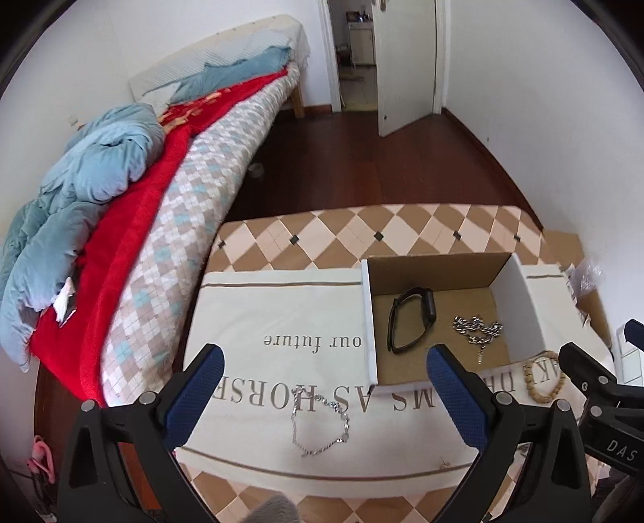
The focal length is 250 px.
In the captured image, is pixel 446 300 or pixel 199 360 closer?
pixel 199 360

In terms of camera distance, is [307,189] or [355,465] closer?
[355,465]

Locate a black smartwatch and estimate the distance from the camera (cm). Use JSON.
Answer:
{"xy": [408, 318], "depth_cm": 27.2}

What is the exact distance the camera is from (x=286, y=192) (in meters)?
1.174

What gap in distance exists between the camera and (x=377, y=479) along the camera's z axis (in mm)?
177

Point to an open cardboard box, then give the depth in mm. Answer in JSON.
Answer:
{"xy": [438, 267], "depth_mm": 247}

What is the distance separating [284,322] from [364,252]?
0.142 metres

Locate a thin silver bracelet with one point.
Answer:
(320, 418)

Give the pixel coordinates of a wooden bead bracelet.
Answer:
[543,376]

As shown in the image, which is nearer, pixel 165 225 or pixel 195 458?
pixel 195 458

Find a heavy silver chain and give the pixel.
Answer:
[479, 328]

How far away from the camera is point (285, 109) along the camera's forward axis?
1.729 metres

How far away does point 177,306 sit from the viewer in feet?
1.164

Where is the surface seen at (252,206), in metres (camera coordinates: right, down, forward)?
(-0.351, -0.328, 1.150)

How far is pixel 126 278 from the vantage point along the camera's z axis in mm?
319

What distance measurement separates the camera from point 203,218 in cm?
44.3

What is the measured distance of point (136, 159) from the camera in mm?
421

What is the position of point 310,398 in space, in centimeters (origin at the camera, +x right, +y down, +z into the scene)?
(-1.4, 13.1, 23.6)

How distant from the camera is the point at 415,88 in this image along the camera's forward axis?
1319 millimetres

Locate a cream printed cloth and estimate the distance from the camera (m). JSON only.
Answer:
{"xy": [273, 309], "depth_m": 0.301}

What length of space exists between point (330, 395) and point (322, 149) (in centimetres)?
146.2

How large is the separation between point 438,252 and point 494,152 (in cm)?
135.6

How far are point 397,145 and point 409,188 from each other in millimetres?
469
